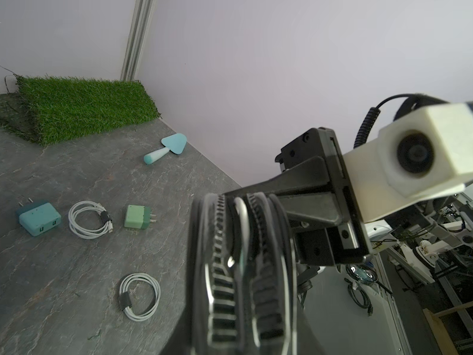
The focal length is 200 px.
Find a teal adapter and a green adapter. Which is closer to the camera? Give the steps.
Teal adapter: at (39, 217), depth ≈ 32.8 cm
Green adapter: at (137, 217), depth ≈ 41.8 cm
Depths: 32.8 < 41.8
Closer: teal adapter
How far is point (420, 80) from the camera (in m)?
0.508
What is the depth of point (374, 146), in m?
0.111
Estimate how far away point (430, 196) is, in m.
0.083
